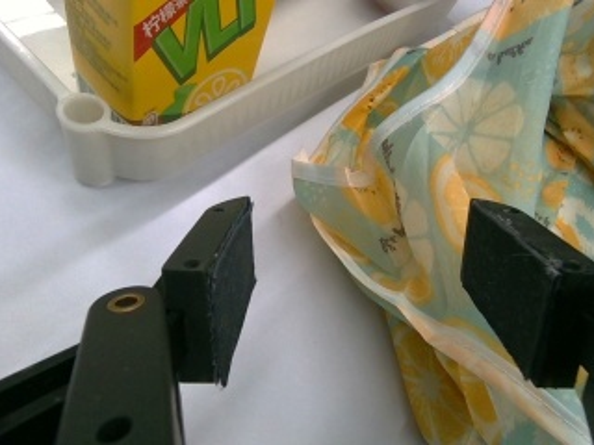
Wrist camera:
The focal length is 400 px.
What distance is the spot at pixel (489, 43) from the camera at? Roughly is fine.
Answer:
The spot at pixel (489, 43) appears at a camera distance of 149 mm.
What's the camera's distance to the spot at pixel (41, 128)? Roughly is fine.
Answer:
From the lens, the spot at pixel (41, 128) is about 180 mm away.
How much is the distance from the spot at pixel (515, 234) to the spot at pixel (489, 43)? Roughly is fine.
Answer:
The segment joining the spot at pixel (515, 234) and the spot at pixel (489, 43) has a length of 104 mm.
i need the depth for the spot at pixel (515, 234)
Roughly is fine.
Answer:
Measured from the camera, the spot at pixel (515, 234) is 78 mm away.
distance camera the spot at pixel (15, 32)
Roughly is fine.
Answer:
Measured from the camera, the spot at pixel (15, 32) is 199 mm away.
